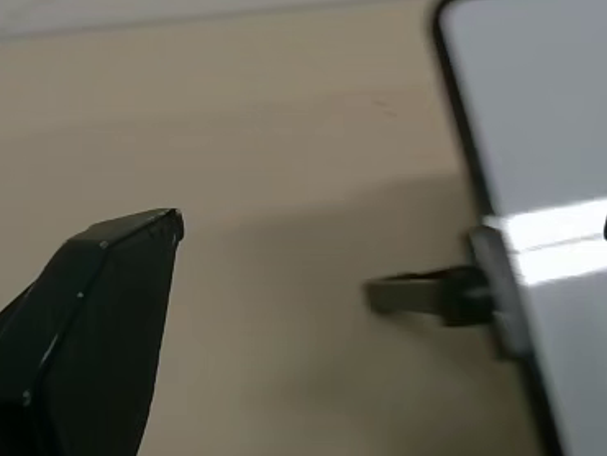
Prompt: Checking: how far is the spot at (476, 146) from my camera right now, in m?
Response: 0.175 meters.

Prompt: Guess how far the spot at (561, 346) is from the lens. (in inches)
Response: 6.4 inches.

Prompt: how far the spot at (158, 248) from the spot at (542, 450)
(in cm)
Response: 12.9 centimeters.

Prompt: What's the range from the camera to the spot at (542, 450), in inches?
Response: 6.8 inches.

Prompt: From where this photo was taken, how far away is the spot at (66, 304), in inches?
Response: 2.7 inches.

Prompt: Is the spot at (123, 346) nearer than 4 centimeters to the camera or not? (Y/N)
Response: N.

